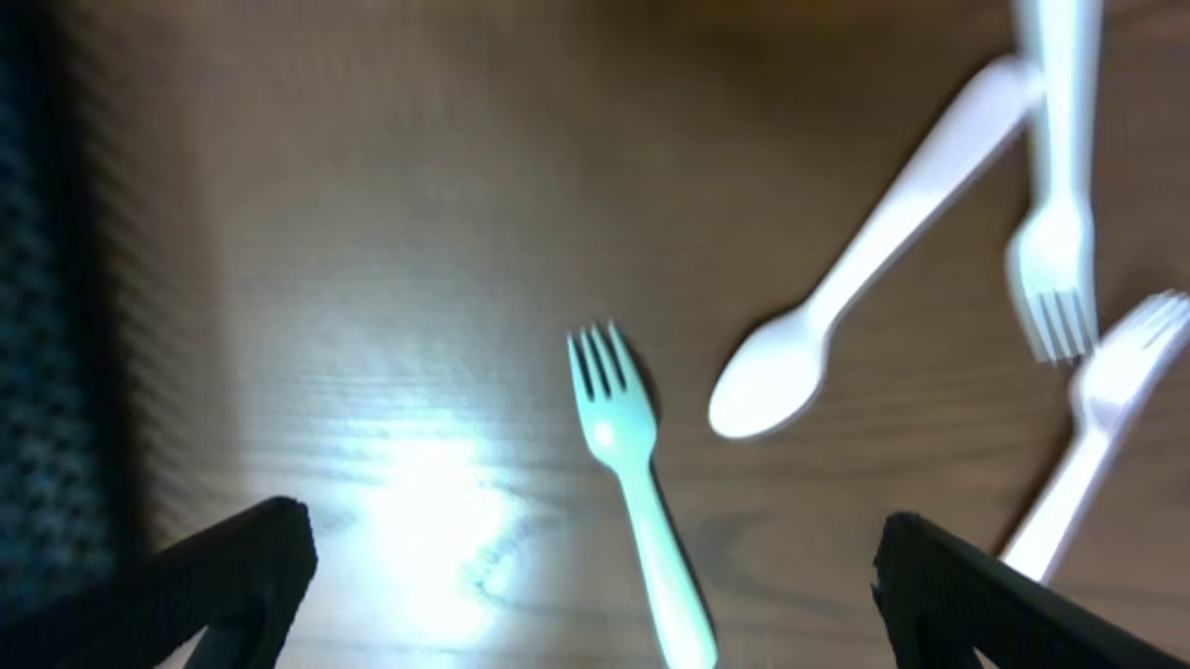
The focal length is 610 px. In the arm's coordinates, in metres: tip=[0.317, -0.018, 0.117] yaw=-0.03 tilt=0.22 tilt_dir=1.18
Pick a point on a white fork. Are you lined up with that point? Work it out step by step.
White fork: pixel (1125, 365)
Going straight down, the gripper lands at: (563, 349)
Offset right in the image ~ 0.217 m
Offset up in the image ~ -0.006 m
Image right, in the arm's axes = (cos(yaw), sin(yaw)) = (cos(-0.03), sin(-0.03)) = (1.000, -0.030)
Image up, in the arm's axes = (-sin(yaw), cos(yaw)) = (0.030, 1.000)
Move = offset right * image right + offset up * image up = 0.217 * (1.000, -0.030) + (-0.006) * (0.030, 1.000) = (0.217, -0.013) m
Target = tip + move = (0.317, -0.018) + (0.217, -0.013) = (0.534, -0.031) m
Length of the move = sqrt(0.217**2 + (-0.013)**2) = 0.217 m
Lined up (within 0.02 m)? 0.217 >= 0.02, so no
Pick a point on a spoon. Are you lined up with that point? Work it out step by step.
Spoon: pixel (770, 380)
Going straight down, the gripper lands at: (563, 349)
Offset right in the image ~ 0.077 m
Offset up in the image ~ -0.011 m
Image right, in the arm's axes = (cos(yaw), sin(yaw)) = (cos(-0.03), sin(-0.03)) = (1.000, -0.030)
Image up, in the arm's axes = (-sin(yaw), cos(yaw)) = (0.030, 1.000)
Move = offset right * image right + offset up * image up = 0.077 * (1.000, -0.030) + (-0.011) * (0.030, 1.000) = (0.077, -0.013) m
Target = tip + move = (0.317, -0.018) + (0.077, -0.013) = (0.394, -0.031) m
Length of the move = sqrt(0.077**2 + (-0.013)**2) = 0.078 m
Lined up (within 0.02 m)? 0.078 >= 0.02, so no
